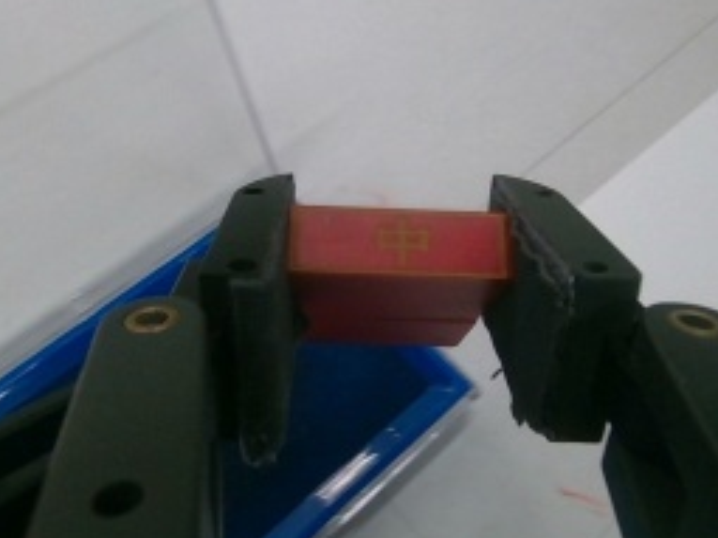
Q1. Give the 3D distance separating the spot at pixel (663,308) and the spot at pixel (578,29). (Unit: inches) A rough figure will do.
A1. 8in.

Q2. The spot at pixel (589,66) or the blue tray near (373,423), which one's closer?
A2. The blue tray near (373,423).

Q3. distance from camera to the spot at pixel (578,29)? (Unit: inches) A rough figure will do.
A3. 10in.

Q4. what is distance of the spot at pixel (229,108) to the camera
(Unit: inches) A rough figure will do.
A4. 9in.

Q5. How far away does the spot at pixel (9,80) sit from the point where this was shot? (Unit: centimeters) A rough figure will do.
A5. 22cm.

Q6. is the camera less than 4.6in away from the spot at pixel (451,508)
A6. No.

